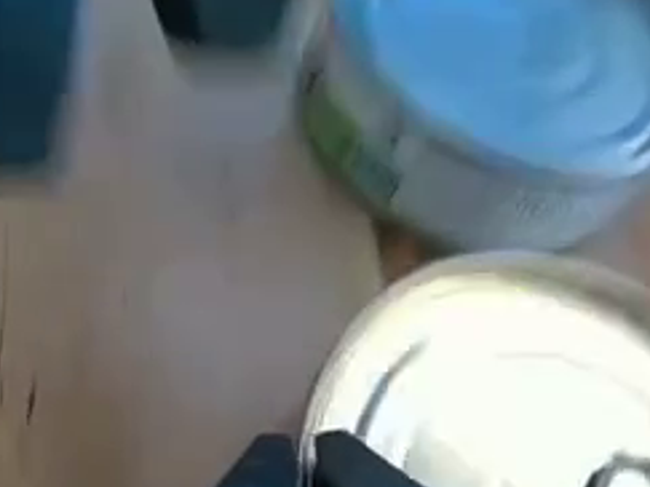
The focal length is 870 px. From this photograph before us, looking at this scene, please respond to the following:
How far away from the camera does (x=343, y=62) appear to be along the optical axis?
0.601 ft

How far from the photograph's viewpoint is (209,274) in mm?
178

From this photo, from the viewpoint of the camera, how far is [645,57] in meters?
0.200

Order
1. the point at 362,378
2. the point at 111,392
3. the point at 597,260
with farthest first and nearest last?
1. the point at 597,260
2. the point at 111,392
3. the point at 362,378

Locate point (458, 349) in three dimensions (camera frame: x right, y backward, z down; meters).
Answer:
(0.019, -0.130, 0.016)

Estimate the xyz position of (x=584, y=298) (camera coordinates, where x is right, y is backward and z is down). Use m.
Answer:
(0.040, -0.141, 0.009)

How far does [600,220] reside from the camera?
7.64 inches

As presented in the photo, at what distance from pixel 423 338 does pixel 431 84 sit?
0.068 meters

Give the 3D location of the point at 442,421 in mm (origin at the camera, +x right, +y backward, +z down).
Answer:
(16, -123, 25)

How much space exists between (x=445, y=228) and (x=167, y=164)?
61mm

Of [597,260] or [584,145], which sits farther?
[597,260]

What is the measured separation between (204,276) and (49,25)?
76 millimetres

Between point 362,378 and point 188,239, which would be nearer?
point 362,378

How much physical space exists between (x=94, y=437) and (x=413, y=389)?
0.062 m

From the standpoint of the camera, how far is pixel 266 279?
181 millimetres

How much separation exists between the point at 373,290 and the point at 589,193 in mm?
47

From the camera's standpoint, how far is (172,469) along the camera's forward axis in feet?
0.499

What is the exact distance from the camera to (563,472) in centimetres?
12.6

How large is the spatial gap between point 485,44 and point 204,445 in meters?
0.102

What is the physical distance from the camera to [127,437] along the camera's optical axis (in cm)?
15.3

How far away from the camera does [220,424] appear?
160 millimetres

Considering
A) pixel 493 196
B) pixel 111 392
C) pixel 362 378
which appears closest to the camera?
pixel 362 378

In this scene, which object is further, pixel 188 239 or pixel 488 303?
pixel 188 239
